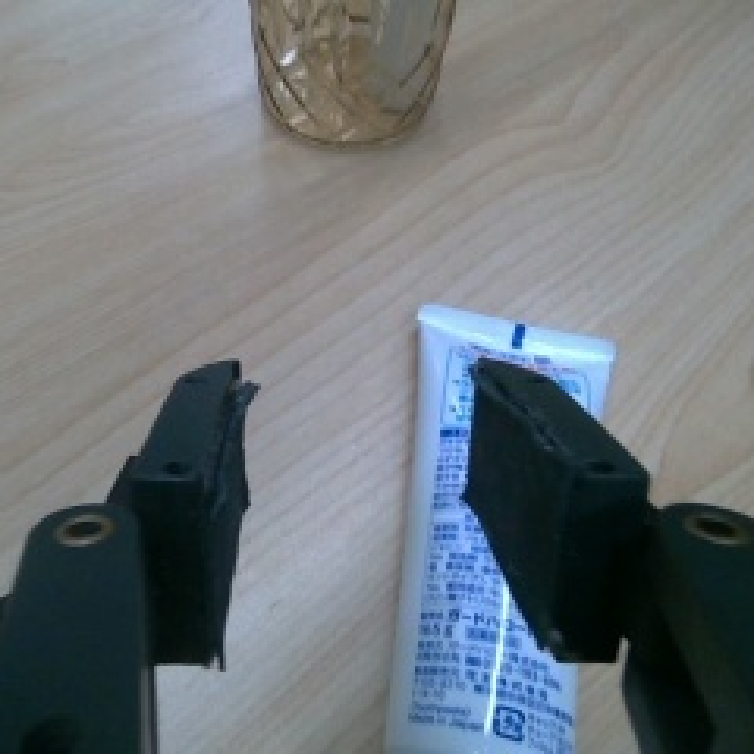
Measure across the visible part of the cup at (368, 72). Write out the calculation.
Real size ≈ 6.7 cm
Edge pixels: (259, 72), (438, 72)
Size in the image = 438 - 259 = 179 px
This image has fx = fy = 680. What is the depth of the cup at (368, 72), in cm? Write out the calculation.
Distance = focal length × real size / size in the image = 680 × 6.7 / 179 = 25.5 cm
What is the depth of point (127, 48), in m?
0.296
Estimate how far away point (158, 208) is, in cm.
25.3
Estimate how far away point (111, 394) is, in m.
0.217
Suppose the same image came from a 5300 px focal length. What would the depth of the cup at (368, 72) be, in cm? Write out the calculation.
Distance = focal length × real size / size in the image = 5300 × 6.7 / 179 = 198.4 cm
